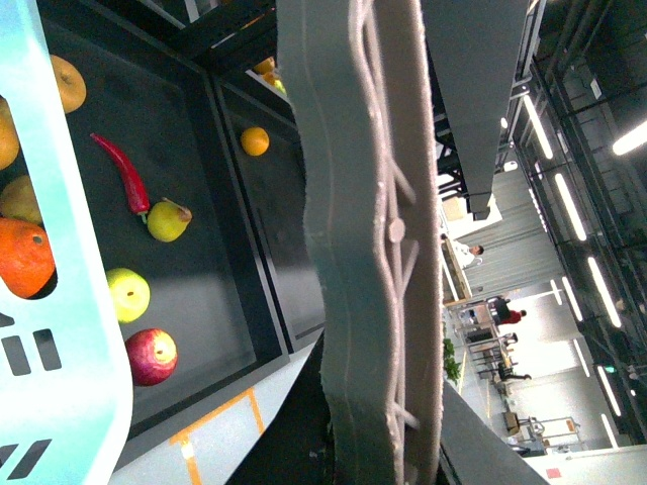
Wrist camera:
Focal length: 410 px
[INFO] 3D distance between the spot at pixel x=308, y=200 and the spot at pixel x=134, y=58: 91 cm.
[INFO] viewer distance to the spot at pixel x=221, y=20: 88 cm.
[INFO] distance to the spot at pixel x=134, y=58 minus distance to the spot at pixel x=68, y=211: 61 cm.
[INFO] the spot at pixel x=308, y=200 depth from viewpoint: 7 cm.
